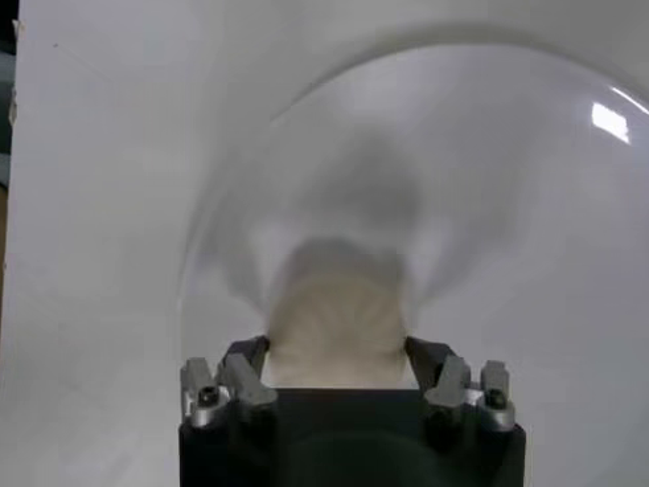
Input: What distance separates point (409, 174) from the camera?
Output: 24.7cm
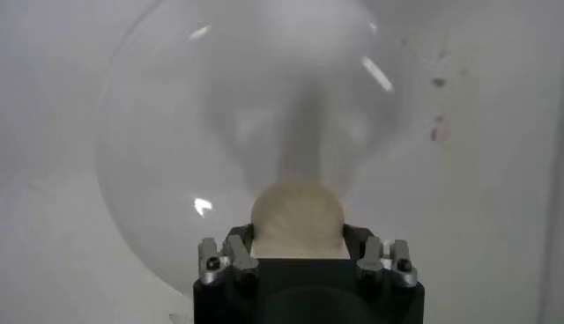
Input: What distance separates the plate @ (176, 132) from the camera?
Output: 27.7cm
